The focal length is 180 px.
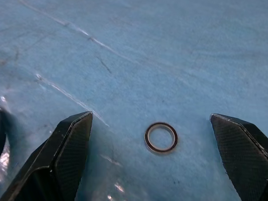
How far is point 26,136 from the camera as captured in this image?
10.5 centimetres

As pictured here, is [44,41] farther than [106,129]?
Yes

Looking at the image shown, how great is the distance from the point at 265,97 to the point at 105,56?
0.435 ft

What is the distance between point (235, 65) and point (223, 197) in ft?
0.370

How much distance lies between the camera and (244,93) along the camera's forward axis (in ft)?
0.442

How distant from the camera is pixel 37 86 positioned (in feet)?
0.433

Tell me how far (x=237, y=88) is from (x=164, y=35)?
86 mm

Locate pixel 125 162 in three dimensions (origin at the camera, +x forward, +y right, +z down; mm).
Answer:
(100, -5, 35)

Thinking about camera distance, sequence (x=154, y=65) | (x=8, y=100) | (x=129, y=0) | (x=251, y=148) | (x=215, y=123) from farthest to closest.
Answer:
1. (x=129, y=0)
2. (x=154, y=65)
3. (x=8, y=100)
4. (x=215, y=123)
5. (x=251, y=148)

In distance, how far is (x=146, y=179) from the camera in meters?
0.096

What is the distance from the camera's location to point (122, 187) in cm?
9.2

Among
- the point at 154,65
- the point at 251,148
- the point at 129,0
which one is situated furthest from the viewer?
the point at 129,0

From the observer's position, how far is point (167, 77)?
142mm

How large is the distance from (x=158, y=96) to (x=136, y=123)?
28 millimetres

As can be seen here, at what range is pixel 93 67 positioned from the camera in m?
0.146

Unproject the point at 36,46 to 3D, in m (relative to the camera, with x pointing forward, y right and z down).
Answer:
(0.160, -0.090, -0.049)

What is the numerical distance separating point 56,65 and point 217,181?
141 mm

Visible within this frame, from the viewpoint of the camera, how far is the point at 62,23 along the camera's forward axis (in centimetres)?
18.4

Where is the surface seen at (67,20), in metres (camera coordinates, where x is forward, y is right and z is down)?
(0.188, -0.073, -0.087)

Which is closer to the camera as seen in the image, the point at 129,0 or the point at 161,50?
the point at 161,50

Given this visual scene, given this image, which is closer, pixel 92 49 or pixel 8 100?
pixel 8 100

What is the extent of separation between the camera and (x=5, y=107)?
0.118 m

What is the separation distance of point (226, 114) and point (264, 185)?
0.218 ft
